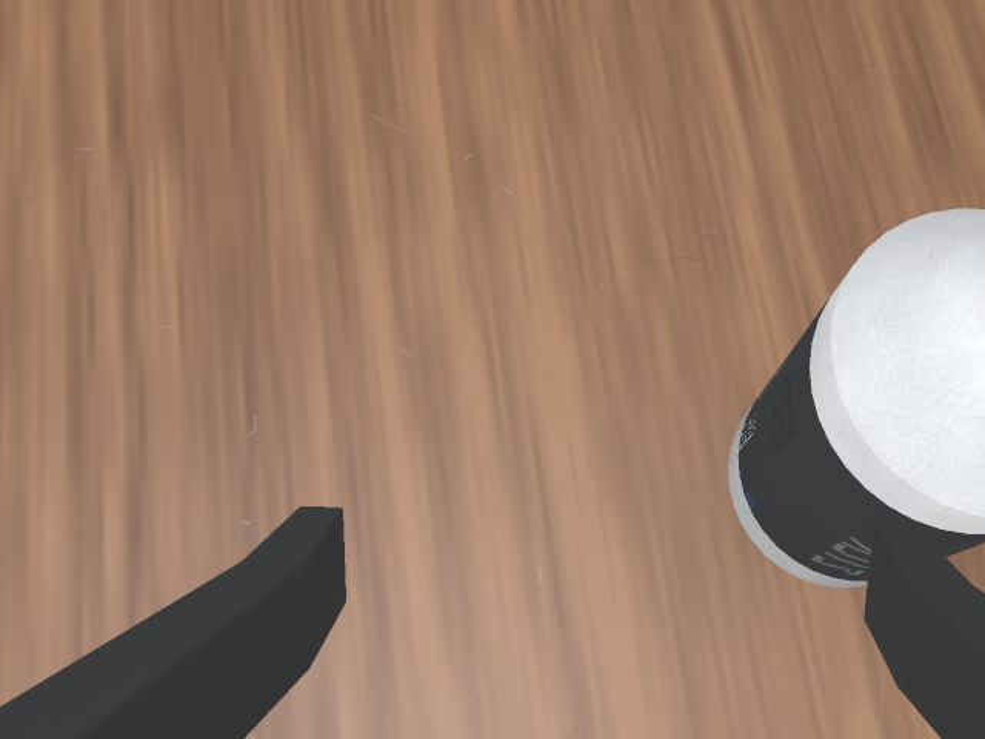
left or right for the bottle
right

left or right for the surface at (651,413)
right

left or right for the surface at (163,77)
left

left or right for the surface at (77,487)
left

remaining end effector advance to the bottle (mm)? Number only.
21

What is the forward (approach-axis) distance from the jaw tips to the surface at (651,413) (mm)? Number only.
137

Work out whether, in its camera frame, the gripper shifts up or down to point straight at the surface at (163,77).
up

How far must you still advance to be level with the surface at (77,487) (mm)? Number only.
114

